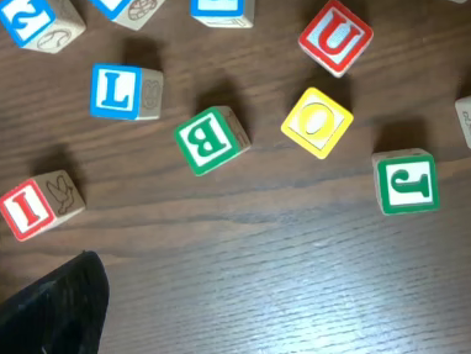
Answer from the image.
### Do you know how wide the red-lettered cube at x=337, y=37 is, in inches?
1.2 in

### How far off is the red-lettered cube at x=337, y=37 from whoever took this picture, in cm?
21.5 cm

